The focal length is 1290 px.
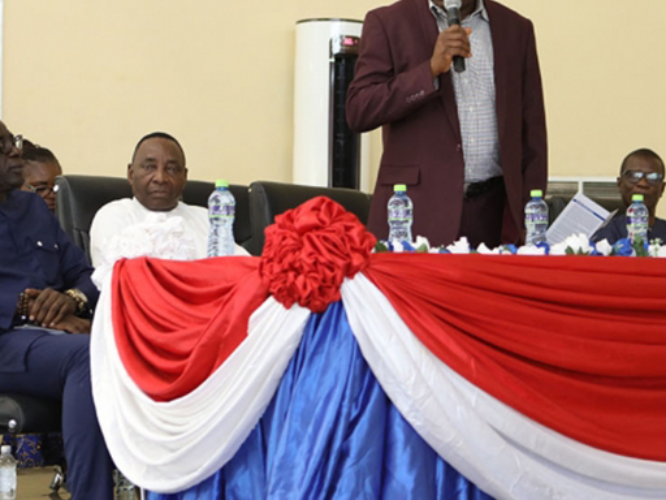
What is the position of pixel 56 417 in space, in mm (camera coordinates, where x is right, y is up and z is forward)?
(-626, -380, 2976)

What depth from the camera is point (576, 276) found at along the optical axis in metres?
2.52

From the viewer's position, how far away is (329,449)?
91.8 inches

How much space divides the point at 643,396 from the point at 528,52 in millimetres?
1091

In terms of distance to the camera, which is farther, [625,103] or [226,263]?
[625,103]

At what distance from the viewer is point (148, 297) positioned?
2766 millimetres

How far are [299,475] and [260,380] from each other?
0.63ft

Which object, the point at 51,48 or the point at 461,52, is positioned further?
the point at 51,48

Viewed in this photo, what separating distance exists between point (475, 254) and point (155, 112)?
4078 mm

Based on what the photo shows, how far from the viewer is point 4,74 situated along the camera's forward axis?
6175 mm

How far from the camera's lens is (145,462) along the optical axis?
264 cm

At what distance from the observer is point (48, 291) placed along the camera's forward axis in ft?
10.3

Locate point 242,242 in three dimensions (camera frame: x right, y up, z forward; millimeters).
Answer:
(-291, 23, 4200)

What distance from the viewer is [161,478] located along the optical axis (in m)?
2.61

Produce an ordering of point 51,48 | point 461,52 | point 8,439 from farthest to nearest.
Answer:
point 51,48 → point 8,439 → point 461,52

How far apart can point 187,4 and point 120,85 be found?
522mm

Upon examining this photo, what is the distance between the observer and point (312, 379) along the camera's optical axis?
7.77 ft

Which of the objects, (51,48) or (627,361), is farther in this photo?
(51,48)

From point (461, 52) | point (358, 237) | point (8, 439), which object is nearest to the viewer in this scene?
point (358, 237)

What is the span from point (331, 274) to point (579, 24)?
4.60 meters

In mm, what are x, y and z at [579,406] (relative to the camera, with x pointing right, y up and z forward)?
(479, -305, 2482)

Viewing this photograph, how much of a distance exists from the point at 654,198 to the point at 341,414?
2.49 meters

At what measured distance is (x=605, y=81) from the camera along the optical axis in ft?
21.5
